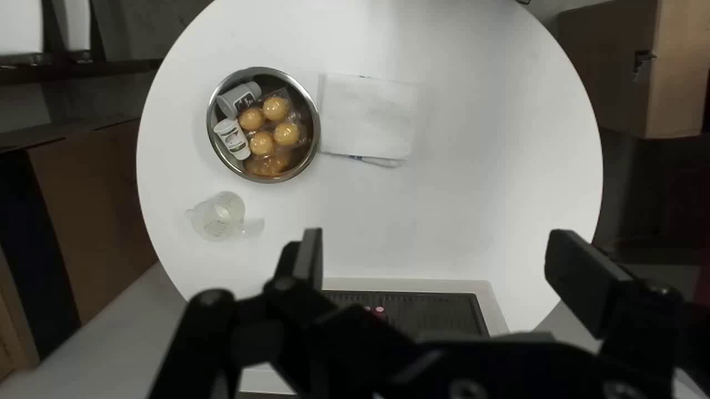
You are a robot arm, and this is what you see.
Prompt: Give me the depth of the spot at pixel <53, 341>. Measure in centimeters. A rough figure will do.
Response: Somewhere near 115cm.

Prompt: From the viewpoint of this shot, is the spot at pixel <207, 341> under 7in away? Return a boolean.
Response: True

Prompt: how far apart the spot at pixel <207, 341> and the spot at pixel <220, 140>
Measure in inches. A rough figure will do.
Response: My estimate is 27in.

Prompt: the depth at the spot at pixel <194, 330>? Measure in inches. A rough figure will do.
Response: Roughly 4in.

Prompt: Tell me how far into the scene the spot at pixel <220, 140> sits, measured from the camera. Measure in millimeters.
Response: 731mm, roughly.

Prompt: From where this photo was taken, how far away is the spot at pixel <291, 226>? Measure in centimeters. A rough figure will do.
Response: Around 84cm.

